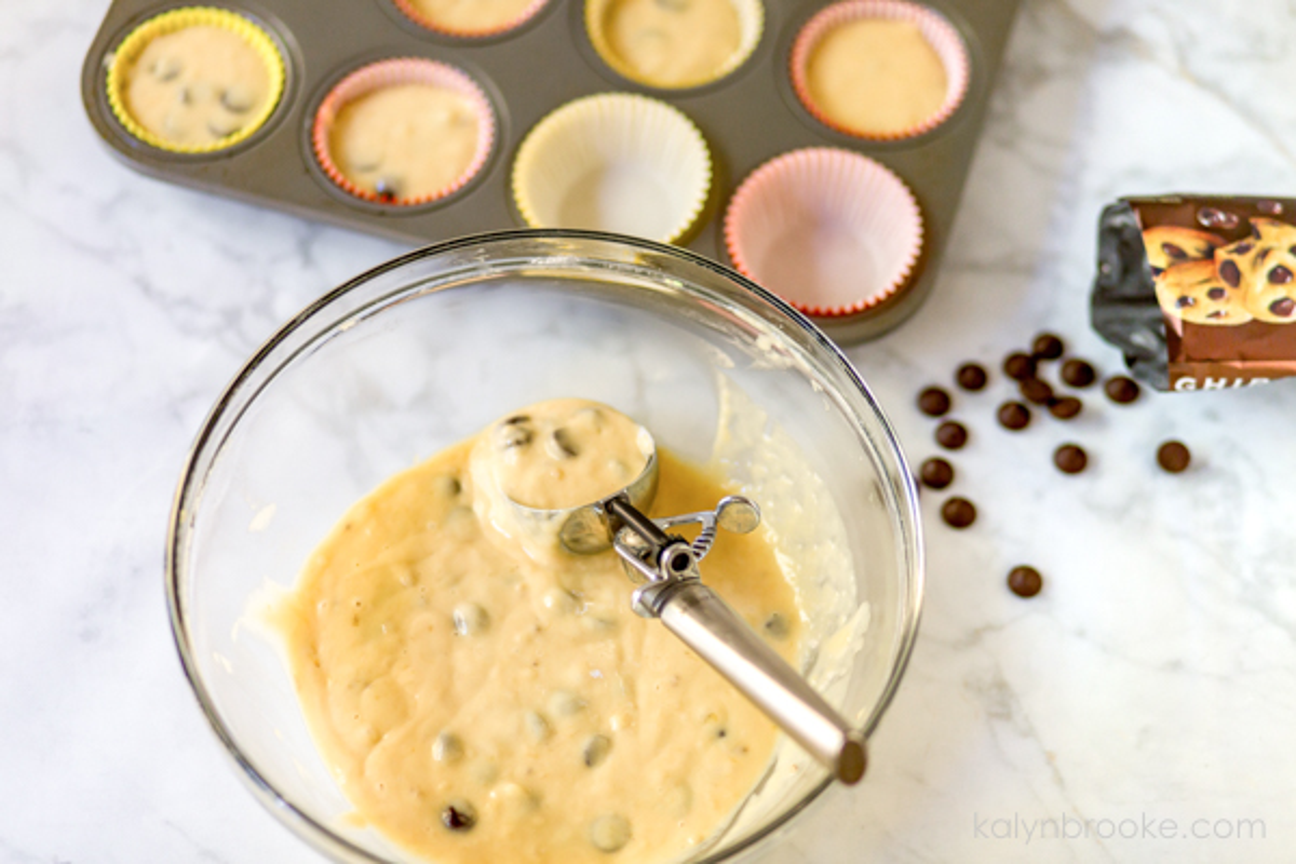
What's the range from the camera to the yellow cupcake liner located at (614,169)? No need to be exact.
Looks like 62 centimetres.
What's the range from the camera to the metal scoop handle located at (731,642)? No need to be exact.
Looks like 42 centimetres.
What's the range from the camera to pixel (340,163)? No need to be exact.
Looks like 61 centimetres.
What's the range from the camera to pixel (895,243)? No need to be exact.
Looks like 60 centimetres.
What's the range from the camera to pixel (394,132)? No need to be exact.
Looks like 61 centimetres.
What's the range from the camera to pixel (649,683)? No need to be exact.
Looks like 49 centimetres.
